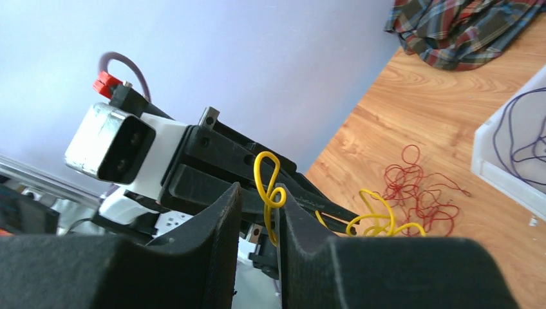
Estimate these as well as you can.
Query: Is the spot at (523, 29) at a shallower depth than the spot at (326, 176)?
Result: Yep
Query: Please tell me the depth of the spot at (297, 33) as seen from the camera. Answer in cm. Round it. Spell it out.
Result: Sixty-nine centimetres
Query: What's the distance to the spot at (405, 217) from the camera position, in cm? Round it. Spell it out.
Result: Forty-six centimetres
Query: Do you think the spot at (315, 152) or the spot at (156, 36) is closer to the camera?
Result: The spot at (156, 36)
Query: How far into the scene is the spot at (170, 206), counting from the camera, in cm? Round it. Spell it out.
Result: Nineteen centimetres
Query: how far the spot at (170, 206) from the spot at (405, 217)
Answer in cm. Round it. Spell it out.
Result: Forty-one centimetres
